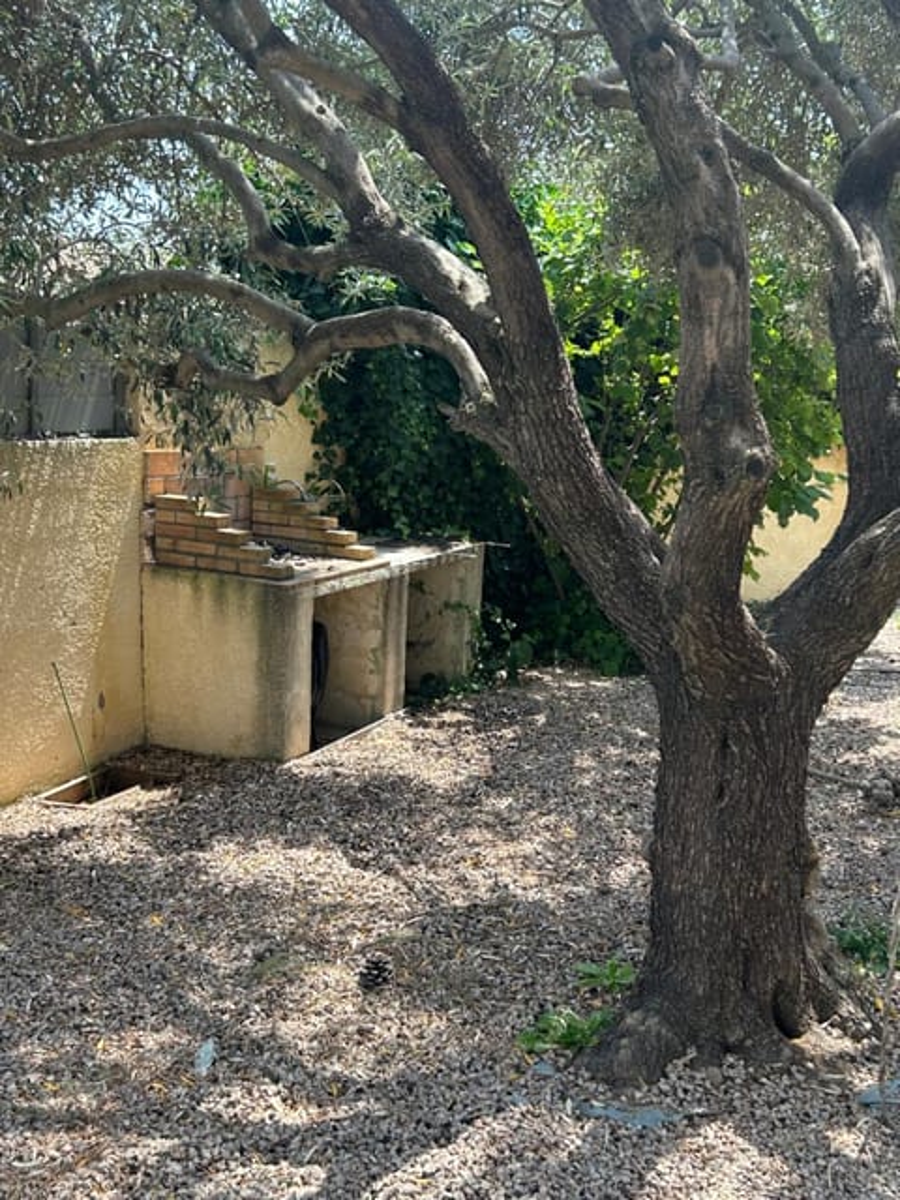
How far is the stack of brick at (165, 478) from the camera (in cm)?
760.5
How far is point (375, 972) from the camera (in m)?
4.77
